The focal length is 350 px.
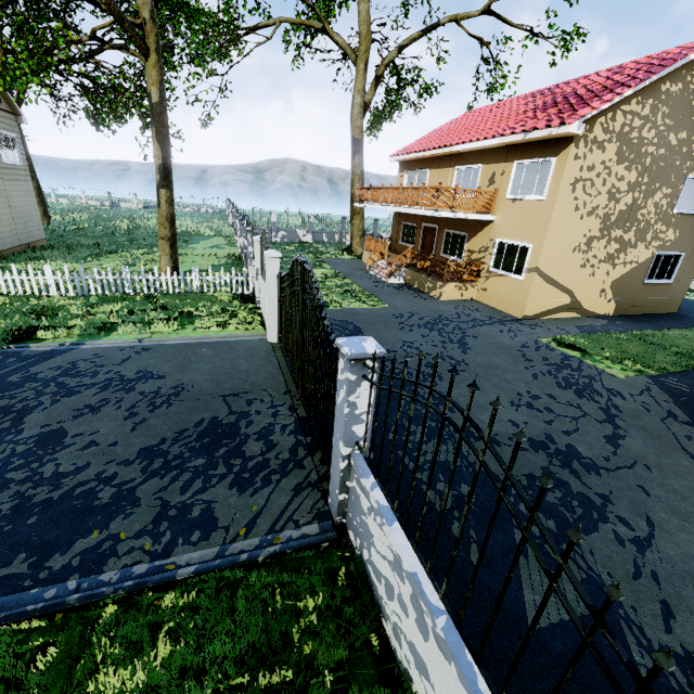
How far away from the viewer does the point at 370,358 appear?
12.2 ft

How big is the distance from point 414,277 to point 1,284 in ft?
53.4

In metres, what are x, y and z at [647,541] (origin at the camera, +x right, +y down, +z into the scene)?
(4.09, 2.64, 4.71)

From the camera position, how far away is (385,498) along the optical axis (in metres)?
3.40

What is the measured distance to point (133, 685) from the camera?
9.46 ft

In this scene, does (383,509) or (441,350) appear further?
(441,350)

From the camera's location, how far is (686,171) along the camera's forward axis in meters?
13.9

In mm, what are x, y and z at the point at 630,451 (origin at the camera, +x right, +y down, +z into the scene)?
(5344, 1972, 6539)

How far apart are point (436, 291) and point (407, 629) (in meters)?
14.7

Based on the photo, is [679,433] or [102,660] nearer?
[102,660]

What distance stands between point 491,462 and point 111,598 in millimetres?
5495

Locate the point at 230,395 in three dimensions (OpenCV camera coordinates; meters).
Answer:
(-2.42, 1.00, 7.21)

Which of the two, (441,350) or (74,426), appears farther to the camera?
(441,350)

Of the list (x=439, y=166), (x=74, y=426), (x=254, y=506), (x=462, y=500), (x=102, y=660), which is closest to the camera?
(x=102, y=660)

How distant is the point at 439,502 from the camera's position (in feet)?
16.6

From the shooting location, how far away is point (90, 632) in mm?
3195

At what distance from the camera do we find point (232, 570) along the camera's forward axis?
3789 mm

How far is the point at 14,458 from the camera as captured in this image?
519cm

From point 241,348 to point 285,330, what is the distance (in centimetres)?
148

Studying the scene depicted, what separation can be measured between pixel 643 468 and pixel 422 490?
13.7ft

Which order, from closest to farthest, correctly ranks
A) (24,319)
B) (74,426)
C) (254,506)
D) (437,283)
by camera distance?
(254,506) < (74,426) < (24,319) < (437,283)

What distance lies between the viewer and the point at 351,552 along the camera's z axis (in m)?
4.25

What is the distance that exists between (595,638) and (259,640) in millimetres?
3424
